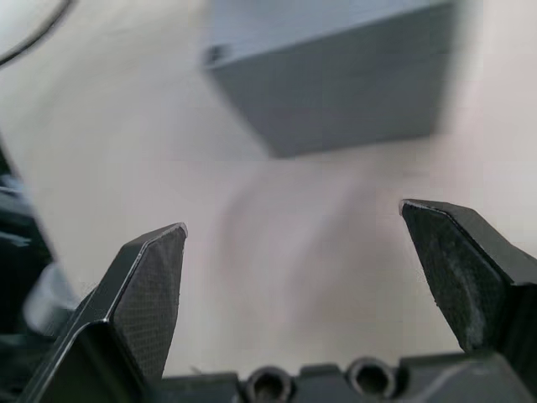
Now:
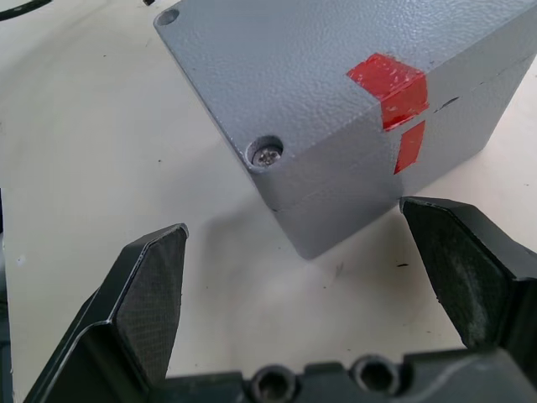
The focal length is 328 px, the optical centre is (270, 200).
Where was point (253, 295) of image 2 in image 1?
[289, 240]
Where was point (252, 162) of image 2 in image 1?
moved
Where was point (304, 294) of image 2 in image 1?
[329, 226]
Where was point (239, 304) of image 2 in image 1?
[279, 250]
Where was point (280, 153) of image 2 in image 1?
moved
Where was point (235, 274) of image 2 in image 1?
[268, 228]
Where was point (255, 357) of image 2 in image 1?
[305, 284]
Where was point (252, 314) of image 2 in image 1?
[292, 254]
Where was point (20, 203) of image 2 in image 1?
[64, 231]
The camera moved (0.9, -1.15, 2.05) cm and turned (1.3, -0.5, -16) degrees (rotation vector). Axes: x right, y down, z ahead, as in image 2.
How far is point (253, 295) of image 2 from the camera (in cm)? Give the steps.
Same point in image 1: (289, 240)
Lens distortion: small
Without the rotation = (289, 240) rotated by (-1.3, 0.5, 16) degrees = (279, 252)
Shift in y = 252 - 295 = -43 px
Pixels from centre = 252 - 200 = 52 px
Depth = (focal length × move down - pixels from centre × move ahead) / shift = (328 × (-1.15) - 52 × 2.05) / (-43) = (-377.2 - 106.6) / (-43) = -483.8 / (-43) = 11.3 cm
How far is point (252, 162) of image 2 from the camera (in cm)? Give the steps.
Same point in image 1: it moved, so can't triangulate
Depth ≈ 6.2 cm
